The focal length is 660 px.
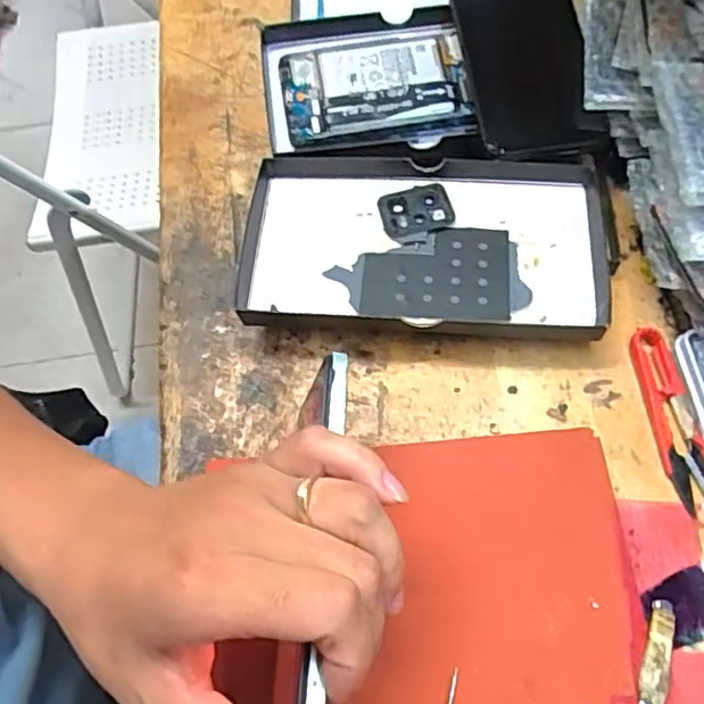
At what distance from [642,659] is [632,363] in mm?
154

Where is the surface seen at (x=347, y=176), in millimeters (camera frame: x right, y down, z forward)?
(0, -102, 401)

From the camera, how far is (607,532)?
0.30 m

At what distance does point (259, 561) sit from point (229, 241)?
243 mm

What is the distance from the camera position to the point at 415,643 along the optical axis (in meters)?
0.29

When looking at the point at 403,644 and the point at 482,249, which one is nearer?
the point at 403,644

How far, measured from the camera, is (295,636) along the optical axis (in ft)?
0.68

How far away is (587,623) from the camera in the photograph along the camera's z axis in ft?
0.93

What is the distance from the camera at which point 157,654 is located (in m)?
0.22

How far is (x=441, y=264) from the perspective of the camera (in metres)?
0.37

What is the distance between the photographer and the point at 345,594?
20.8 cm

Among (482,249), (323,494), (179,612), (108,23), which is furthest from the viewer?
(108,23)

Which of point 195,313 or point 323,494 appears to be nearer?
point 323,494

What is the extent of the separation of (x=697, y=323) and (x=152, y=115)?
2.432ft

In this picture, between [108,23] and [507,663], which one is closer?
[507,663]

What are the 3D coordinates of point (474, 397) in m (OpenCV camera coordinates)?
(0.069, 0.027, 0.352)

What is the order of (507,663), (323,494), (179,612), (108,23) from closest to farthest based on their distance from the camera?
(179,612)
(323,494)
(507,663)
(108,23)

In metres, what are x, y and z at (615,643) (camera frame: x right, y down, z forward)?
(0.121, 0.133, 0.279)

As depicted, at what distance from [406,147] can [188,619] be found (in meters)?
0.29

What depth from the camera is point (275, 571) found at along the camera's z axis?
215 millimetres

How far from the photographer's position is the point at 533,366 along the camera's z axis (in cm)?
35.7

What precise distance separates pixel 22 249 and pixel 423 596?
1.34 metres

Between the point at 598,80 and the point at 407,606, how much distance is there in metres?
0.31
